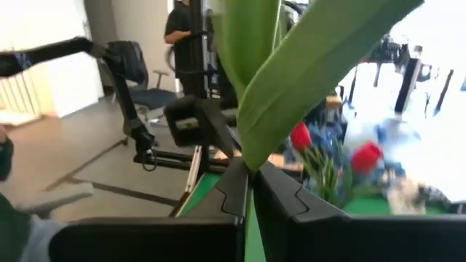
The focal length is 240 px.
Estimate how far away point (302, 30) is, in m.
0.07
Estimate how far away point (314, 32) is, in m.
0.06
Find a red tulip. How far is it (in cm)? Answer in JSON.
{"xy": [300, 135], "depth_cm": 39.7}
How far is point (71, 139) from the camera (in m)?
2.92
